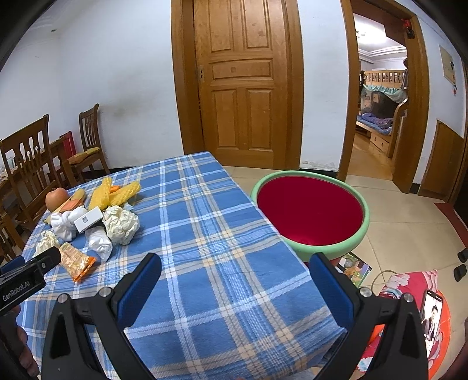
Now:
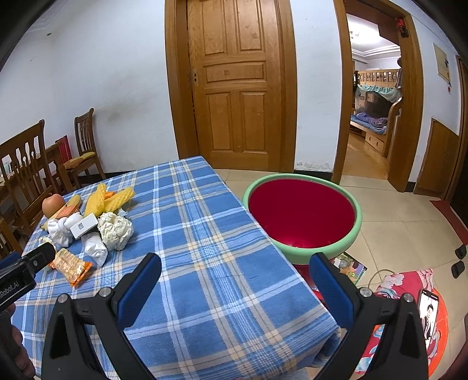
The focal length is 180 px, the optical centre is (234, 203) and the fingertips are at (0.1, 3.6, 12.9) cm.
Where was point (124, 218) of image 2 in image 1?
[130, 212]
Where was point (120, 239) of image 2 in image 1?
[125, 233]
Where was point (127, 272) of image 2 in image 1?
[132, 267]
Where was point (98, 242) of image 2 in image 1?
[103, 236]
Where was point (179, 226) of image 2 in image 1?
[187, 221]
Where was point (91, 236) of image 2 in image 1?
[96, 230]
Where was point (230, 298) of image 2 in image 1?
[240, 295]
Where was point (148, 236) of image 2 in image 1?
[155, 231]
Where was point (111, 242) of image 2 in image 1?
[117, 237]
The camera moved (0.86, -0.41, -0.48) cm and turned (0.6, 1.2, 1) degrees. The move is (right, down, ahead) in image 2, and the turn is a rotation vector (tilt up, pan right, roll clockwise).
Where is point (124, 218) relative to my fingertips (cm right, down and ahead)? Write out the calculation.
Match in image 1: (130, 212)
Lens distortion: too large to triangulate
Depth ~ 23.3 cm
Right of the camera ~ -16.6 cm
Down from the camera ~ 2.3 cm
Offset = (right, down, depth) - fingertips = (-16.6, 2.3, 23.3) - (0.1, 3.6, 12.9) = (-16.7, -1.3, 10.4) cm
If I closed now, would that point be between the fingertips? no
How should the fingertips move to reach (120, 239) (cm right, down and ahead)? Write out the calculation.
Match in image 1: (125, 233)
Lens distortion: too large to triangulate
Depth ~ 21.4 cm
Right of the camera ~ -16.2 cm
Down from the camera ~ 5.2 cm
Offset = (right, down, depth) - fingertips = (-16.2, 5.2, 21.4) - (0.1, 3.6, 12.9) = (-16.3, 1.6, 8.5) cm
If I closed now, would that point be between the fingertips? no
